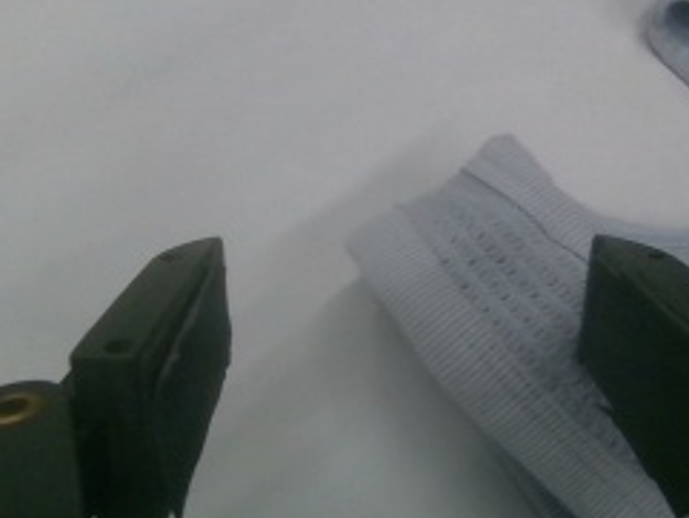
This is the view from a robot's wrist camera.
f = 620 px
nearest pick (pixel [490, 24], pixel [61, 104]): pixel [61, 104]
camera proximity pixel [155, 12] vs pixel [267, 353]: pixel [267, 353]
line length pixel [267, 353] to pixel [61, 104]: 3.6 in
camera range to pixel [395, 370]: 5.8 in
